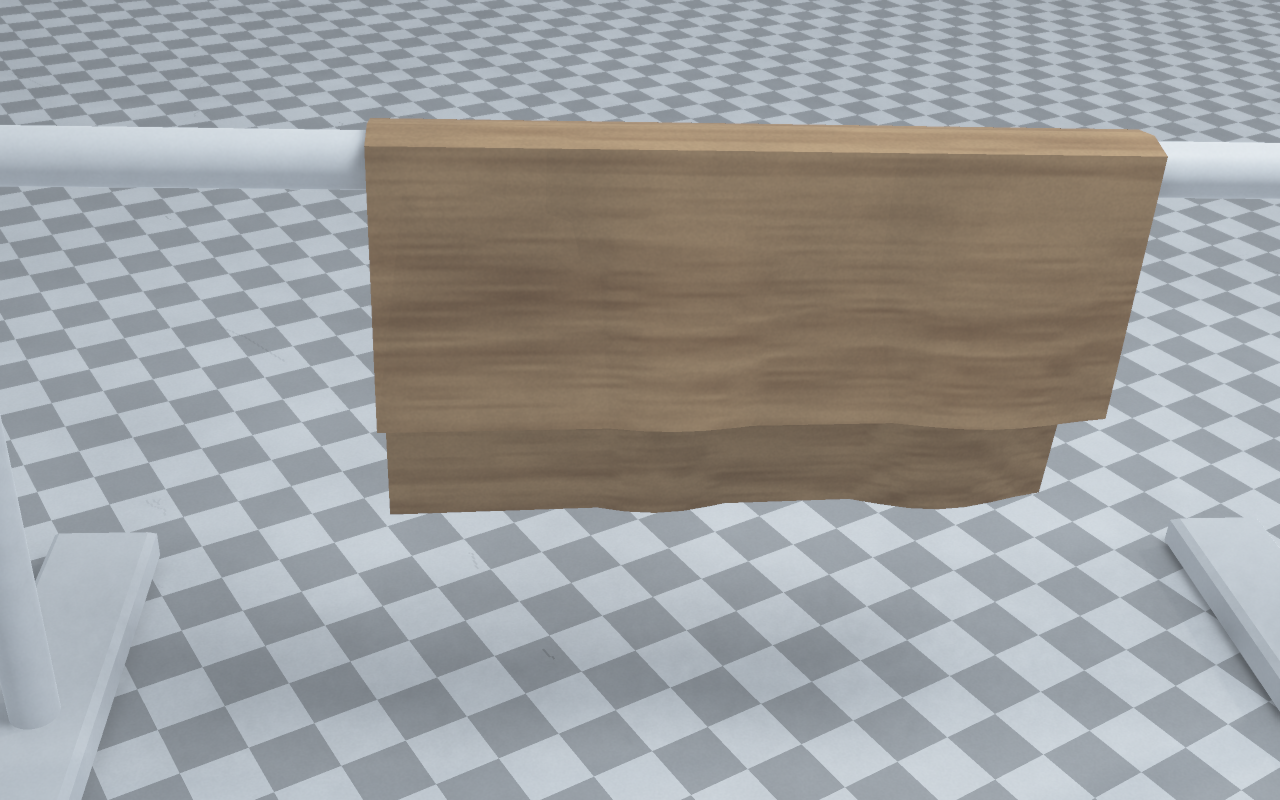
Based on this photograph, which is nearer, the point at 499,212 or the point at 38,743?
the point at 499,212

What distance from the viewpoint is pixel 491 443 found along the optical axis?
0.354 meters

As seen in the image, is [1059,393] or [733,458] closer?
[1059,393]

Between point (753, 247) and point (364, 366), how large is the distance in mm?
278

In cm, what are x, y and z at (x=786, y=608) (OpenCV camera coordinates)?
(4.5, 6.4, 44.2)

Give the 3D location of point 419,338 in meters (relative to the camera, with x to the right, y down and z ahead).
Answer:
(-0.048, -0.013, 0.313)

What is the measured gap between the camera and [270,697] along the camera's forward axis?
0.398 meters

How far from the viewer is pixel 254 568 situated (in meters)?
0.446

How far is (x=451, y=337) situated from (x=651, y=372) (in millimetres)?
45

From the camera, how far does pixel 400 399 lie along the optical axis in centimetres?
31.9

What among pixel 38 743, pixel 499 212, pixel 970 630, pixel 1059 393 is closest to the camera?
pixel 499 212

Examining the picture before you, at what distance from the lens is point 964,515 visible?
0.489m

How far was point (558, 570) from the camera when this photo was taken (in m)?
0.453

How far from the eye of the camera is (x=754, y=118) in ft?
2.688

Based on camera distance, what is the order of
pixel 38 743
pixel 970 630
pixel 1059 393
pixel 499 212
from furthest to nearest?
pixel 970 630, pixel 38 743, pixel 1059 393, pixel 499 212

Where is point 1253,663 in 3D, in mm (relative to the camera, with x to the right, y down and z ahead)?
(179, 77, 423)

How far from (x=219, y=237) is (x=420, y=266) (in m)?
0.375

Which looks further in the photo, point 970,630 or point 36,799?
point 970,630

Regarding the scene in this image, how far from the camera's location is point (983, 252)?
1.039 ft

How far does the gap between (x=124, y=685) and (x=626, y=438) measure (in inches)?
6.32

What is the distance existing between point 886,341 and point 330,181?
12.7cm

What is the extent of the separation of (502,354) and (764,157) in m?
0.071

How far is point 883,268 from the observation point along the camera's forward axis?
31.8 centimetres
